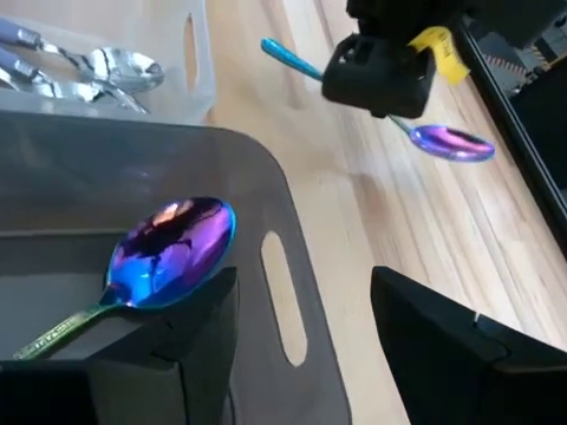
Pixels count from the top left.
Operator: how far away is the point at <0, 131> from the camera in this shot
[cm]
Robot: 13 centimetres
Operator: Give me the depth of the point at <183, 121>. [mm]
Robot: 155 millimetres
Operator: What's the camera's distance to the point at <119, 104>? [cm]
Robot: 23 centimetres
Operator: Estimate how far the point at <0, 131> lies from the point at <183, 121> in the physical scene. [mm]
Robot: 63 millimetres
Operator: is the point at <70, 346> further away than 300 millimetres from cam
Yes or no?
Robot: no
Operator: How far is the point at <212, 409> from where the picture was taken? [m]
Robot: 0.08 metres
